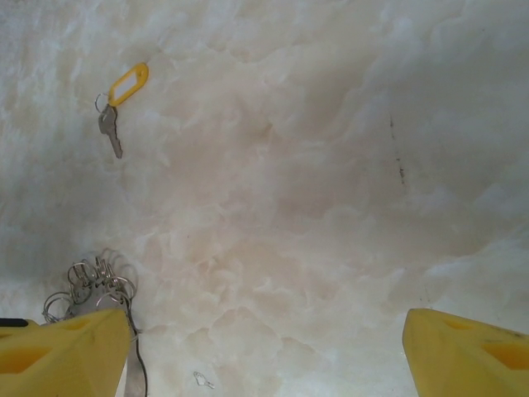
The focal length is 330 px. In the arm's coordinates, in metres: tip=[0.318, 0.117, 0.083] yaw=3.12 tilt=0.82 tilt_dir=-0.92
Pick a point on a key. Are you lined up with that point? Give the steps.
Key: at (111, 132)
Where the gripper would land, going straight down: (352, 296)
Gap right in the image ~ -0.201 m
Gap up in the image ~ 0.122 m
Image right, in the arm's axes = (cos(yaw), sin(yaw)) = (cos(3.12), sin(3.12)) = (-1.000, 0.022)
Image up, in the arm's axes = (-sin(yaw), cos(yaw)) = (-0.022, -1.000)
Move = gap right * image right + gap up * image up = -0.201 * (-1.000, 0.022) + 0.122 * (-0.022, -1.000) = (0.198, -0.126) m
Goal = tip + move = (0.318, 0.117) + (0.198, -0.126) = (0.516, -0.009) m
Length of the move = sqrt(0.198**2 + (-0.126)**2) = 0.235 m
Lined up (within 0.02 m)? 0.235 >= 0.02, so no
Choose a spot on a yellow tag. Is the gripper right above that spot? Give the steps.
Yellow tag: at (128, 83)
Where the gripper would land, going straight down: (352, 296)
Gap right in the image ~ -0.179 m
Gap up in the image ~ 0.160 m
Image right, in the arm's axes = (cos(yaw), sin(yaw)) = (cos(3.12), sin(3.12)) = (-1.000, 0.022)
Image up, in the arm's axes = (-sin(yaw), cos(yaw)) = (-0.022, -1.000)
Move = gap right * image right + gap up * image up = -0.179 * (-1.000, 0.022) + 0.160 * (-0.022, -1.000) = (0.175, -0.164) m
Goal = tip + move = (0.318, 0.117) + (0.175, -0.164) = (0.493, -0.047) m
Length of the move = sqrt(0.175**2 + (-0.164)**2) = 0.240 m
Lined up (within 0.02 m)? 0.240 >= 0.02, so no
